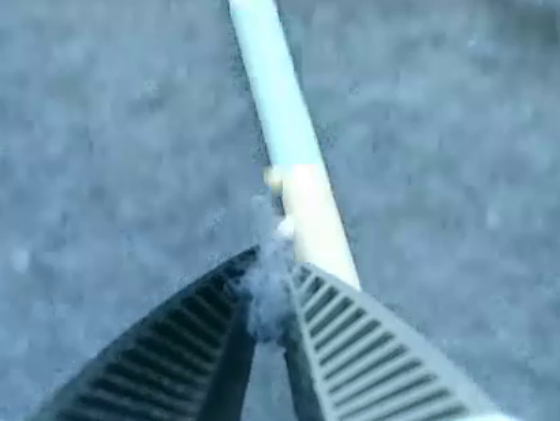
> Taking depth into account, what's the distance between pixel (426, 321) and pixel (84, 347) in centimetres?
The distance from pixel (426, 321) to pixel (84, 347) is 7.8 cm.
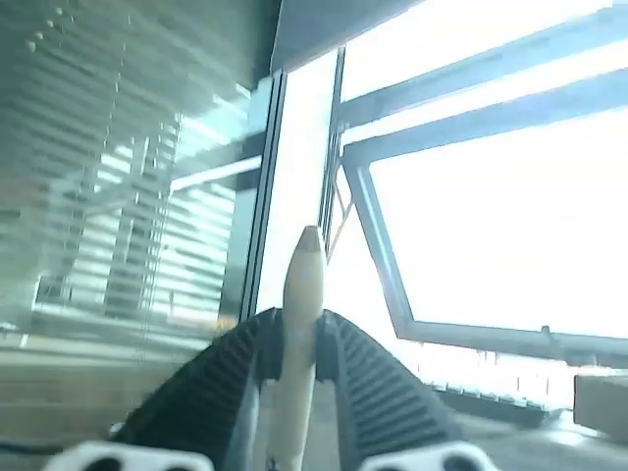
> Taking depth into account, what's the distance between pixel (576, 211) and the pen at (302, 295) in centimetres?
The distance from pixel (576, 211) to the pen at (302, 295) is 67.8 cm.
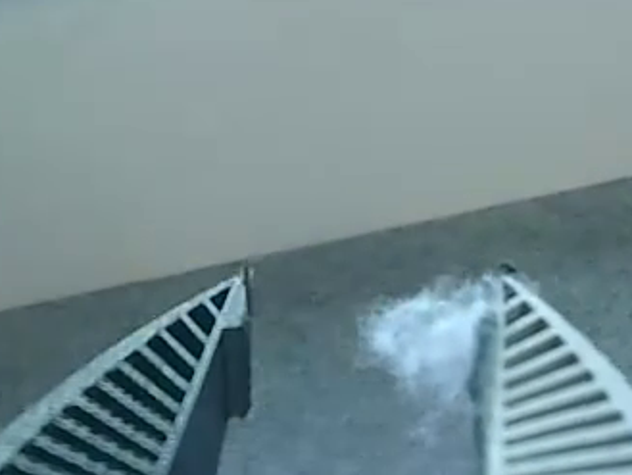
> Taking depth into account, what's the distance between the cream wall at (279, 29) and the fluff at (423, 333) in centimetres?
The distance from the cream wall at (279, 29) to the fluff at (423, 333) is 20.1 cm.
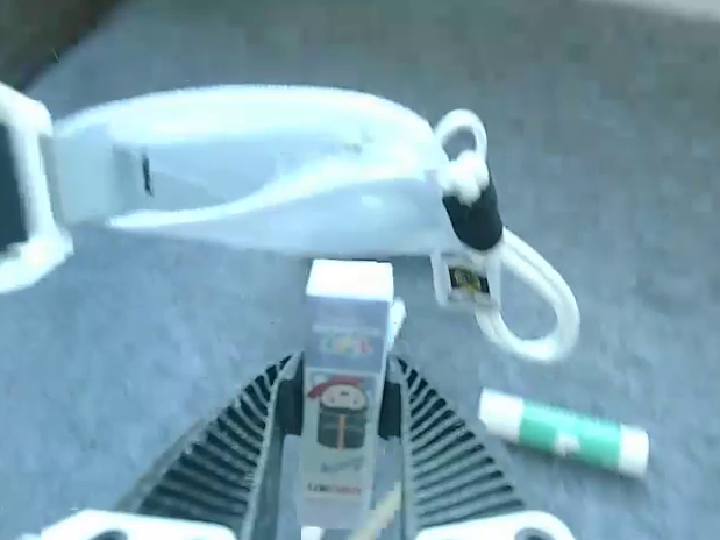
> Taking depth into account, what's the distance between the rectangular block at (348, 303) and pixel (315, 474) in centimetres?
The distance from the rectangular block at (348, 303) to pixel (315, 474) is 5.0 cm.
